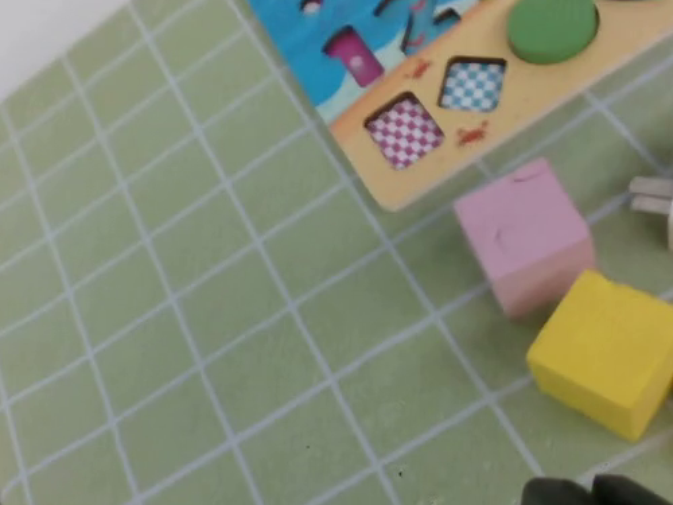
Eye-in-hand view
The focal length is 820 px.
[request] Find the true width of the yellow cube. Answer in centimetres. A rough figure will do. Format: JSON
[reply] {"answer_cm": 4}
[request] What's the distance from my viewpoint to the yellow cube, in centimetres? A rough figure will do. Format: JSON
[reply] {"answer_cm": 26}
